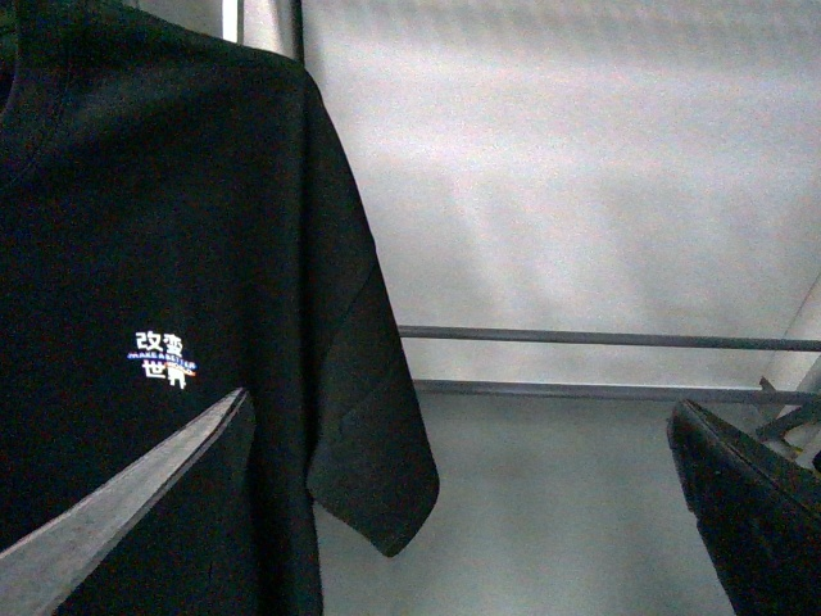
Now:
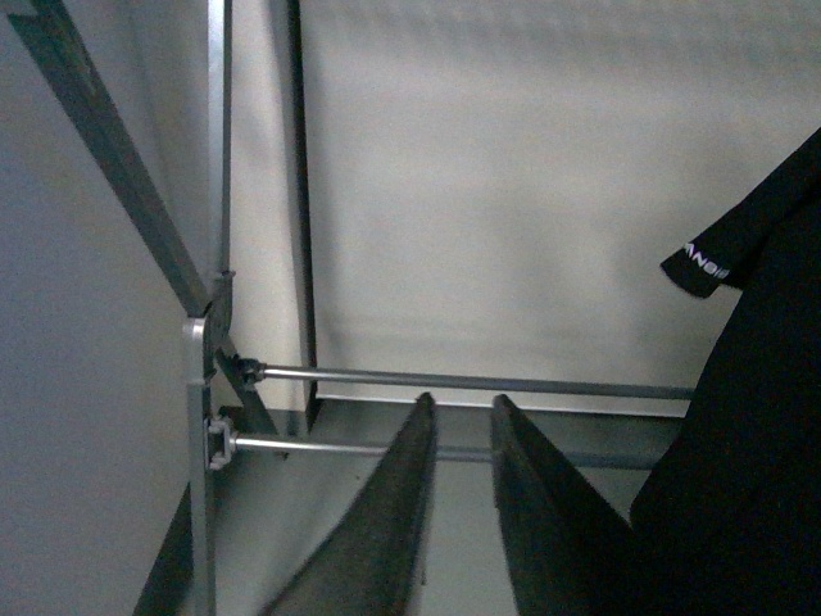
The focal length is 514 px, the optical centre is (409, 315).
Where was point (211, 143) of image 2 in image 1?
hidden
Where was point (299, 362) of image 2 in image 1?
hidden
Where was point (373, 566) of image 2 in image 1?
on the gripper
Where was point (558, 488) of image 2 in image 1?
on the gripper
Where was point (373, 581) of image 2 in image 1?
on the gripper
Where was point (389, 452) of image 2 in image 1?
on the gripper
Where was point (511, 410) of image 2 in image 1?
on the gripper
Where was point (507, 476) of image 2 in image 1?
on the gripper
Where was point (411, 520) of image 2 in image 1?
on the gripper
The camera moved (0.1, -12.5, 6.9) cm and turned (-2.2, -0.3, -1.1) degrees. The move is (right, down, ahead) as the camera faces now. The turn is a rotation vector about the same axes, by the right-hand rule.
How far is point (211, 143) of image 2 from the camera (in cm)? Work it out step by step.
In image 1: hidden, so can't triangulate
Estimated depth ~ 78.5 cm
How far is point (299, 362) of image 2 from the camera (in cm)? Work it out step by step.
In image 1: hidden, so can't triangulate
Estimated depth ~ 143.3 cm
